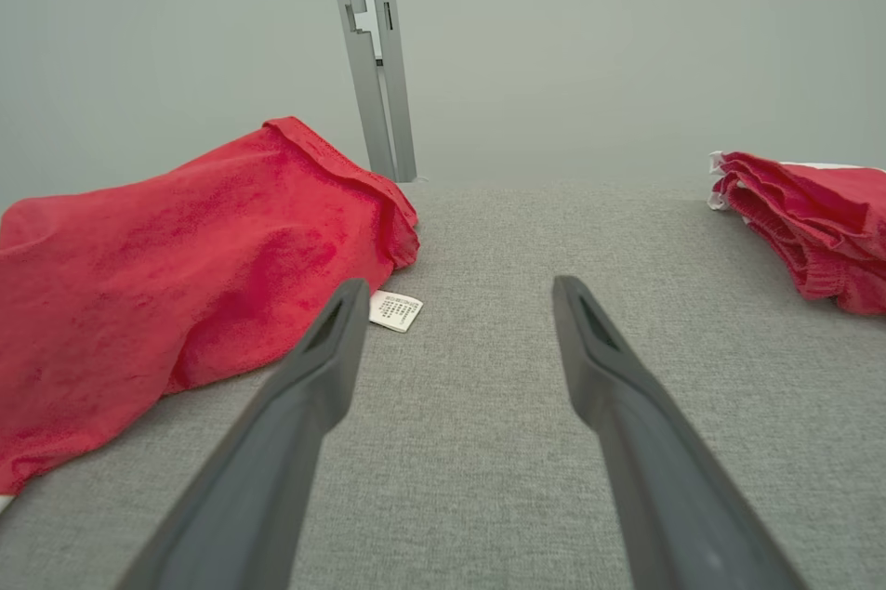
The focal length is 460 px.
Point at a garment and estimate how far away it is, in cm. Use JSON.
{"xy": [146, 283], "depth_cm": 21.1}
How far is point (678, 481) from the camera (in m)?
0.061
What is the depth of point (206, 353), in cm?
22.5
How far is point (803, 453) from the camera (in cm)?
18.5
